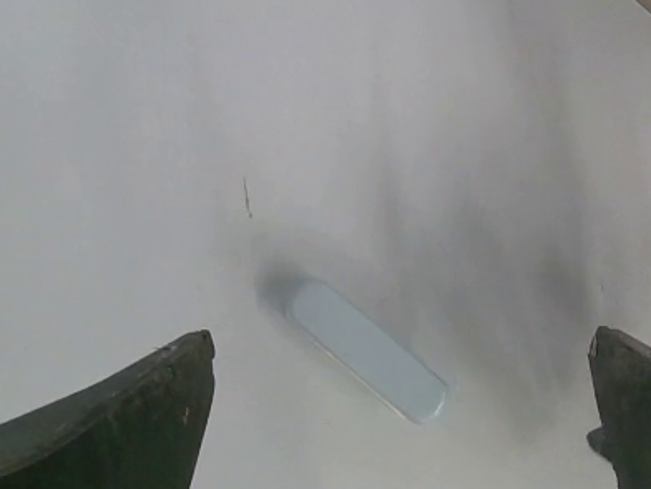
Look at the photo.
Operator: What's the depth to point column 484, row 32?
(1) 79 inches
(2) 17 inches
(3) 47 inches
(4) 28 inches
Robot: 2
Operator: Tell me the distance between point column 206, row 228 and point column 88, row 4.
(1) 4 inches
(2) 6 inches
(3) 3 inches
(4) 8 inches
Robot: 2
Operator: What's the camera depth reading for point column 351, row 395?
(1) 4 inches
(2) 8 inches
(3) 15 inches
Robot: 3
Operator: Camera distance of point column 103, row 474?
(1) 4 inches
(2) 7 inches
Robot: 1
